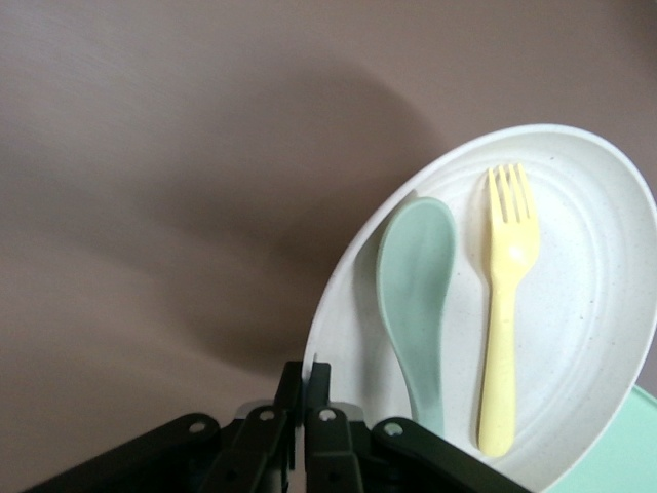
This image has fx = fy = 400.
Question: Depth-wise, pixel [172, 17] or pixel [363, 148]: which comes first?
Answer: Pixel [172, 17] sits closer.

